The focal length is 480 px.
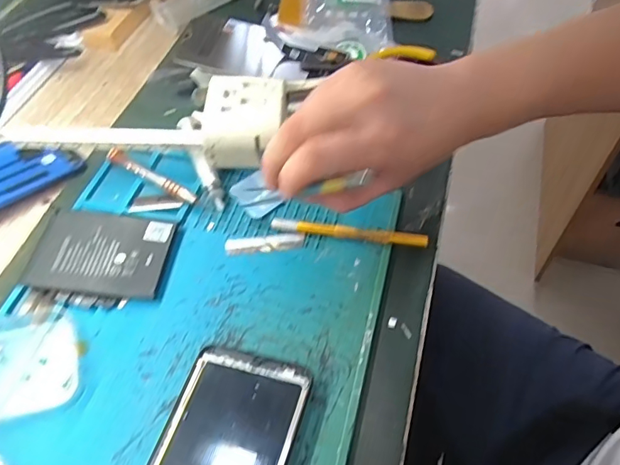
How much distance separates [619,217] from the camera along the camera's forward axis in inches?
39.39

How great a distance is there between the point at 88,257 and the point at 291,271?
0.141 metres

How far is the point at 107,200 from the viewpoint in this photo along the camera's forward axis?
399 mm

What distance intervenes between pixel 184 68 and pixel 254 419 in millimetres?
326

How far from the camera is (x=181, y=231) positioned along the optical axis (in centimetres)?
37.6

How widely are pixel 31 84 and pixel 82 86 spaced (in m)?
0.050

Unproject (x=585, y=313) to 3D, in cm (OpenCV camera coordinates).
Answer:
(68.0, 20.1, 114.5)

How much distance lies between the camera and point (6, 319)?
0.333 metres

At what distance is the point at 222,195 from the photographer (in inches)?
15.13

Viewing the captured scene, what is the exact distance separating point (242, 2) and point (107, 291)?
0.380 metres

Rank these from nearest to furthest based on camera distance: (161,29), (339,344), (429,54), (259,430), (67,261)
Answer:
(259,430) → (339,344) → (67,261) → (429,54) → (161,29)

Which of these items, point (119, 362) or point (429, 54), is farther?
point (429, 54)

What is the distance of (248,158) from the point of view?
1.256 feet

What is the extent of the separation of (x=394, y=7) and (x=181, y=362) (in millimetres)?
417

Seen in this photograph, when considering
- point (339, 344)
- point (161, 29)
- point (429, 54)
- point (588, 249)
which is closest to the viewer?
point (339, 344)

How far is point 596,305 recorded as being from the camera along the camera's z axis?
113.4 centimetres

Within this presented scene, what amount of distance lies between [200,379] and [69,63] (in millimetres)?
371

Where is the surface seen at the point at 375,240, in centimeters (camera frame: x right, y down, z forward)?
(4.8, 0.6, 35.1)

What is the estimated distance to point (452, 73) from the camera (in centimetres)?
30.3

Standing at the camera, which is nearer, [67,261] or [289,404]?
[289,404]

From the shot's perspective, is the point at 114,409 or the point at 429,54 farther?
the point at 429,54

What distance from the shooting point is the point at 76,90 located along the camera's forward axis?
1.593ft

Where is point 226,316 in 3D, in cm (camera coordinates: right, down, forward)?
(-5.6, 5.6, 33.2)
